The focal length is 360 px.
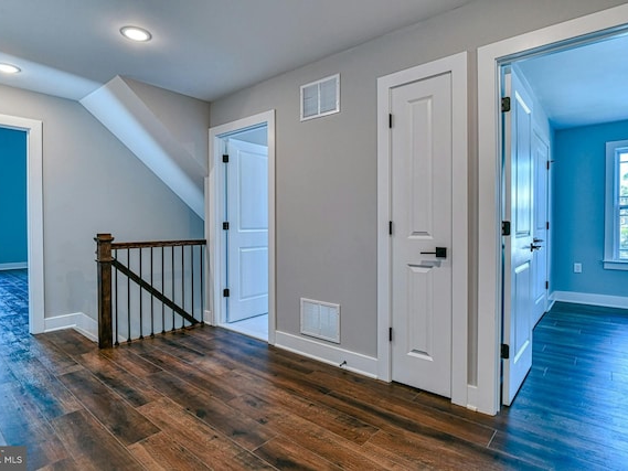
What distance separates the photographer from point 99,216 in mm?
4142

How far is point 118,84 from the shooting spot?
129 inches

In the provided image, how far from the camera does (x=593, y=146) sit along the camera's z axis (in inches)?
196

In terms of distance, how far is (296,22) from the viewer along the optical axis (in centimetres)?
231

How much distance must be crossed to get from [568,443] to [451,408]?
22.1 inches

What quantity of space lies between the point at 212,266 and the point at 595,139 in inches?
207

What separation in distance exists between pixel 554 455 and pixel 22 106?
5.00 metres

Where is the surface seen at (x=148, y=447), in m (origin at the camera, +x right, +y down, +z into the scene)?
(-0.82, 1.05, 1.75)

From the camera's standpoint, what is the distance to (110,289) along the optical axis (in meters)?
3.33

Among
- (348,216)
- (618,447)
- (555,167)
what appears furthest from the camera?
(555,167)

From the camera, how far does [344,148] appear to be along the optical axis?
108 inches

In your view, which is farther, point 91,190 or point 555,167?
point 555,167

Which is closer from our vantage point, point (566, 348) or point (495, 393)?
point (495, 393)

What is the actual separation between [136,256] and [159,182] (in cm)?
101

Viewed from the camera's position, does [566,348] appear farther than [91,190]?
No

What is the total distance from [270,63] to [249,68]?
0.22 metres

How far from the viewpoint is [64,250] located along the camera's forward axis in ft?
12.6

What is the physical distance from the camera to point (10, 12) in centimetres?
215

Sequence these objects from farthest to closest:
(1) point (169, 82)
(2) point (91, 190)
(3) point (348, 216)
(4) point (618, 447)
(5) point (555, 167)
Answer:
(5) point (555, 167), (2) point (91, 190), (1) point (169, 82), (3) point (348, 216), (4) point (618, 447)

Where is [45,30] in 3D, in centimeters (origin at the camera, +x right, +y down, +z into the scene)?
(-180, -138, 237)

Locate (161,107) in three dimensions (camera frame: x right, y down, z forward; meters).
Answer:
(-1.49, -1.25, 3.47)

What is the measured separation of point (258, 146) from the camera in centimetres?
424

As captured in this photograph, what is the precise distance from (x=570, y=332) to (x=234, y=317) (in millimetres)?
3508
